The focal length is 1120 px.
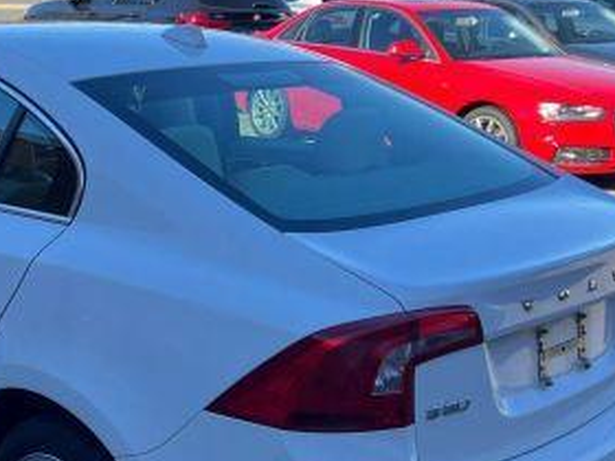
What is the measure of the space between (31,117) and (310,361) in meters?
1.20

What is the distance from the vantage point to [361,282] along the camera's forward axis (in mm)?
2356

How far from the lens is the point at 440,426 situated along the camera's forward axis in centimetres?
237

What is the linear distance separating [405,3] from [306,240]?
839 cm

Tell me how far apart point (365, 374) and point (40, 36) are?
1.71 m

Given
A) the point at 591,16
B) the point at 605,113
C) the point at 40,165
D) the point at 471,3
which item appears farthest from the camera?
the point at 591,16

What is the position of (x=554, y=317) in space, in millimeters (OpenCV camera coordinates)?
(561, 202, 2628)

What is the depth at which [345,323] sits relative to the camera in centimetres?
227

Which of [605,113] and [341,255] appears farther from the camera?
[605,113]

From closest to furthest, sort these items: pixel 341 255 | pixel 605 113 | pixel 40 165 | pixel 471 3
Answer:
pixel 341 255
pixel 40 165
pixel 605 113
pixel 471 3

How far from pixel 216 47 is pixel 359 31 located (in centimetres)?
711

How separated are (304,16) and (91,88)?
8.43m

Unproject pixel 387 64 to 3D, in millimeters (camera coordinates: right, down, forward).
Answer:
(690, -1453, 10158)

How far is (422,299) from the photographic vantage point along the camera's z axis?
7.66 ft

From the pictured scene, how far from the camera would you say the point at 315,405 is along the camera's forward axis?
2255 mm

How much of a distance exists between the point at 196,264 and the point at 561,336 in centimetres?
88

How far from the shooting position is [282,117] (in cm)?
328

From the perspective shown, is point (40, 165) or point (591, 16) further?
point (591, 16)

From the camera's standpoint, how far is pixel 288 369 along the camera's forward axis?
2262 millimetres

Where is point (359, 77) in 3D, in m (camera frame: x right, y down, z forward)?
(0.17, -0.51, 3.82)

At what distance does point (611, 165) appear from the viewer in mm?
9352

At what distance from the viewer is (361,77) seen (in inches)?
152
